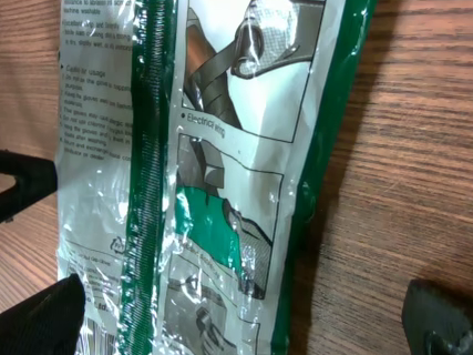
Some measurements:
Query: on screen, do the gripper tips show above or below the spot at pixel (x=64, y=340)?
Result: Above.
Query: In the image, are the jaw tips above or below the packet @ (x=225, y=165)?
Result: Below.
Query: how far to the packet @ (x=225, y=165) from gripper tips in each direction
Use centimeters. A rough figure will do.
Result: Left: 1 cm; up: 3 cm; forward: 2 cm.
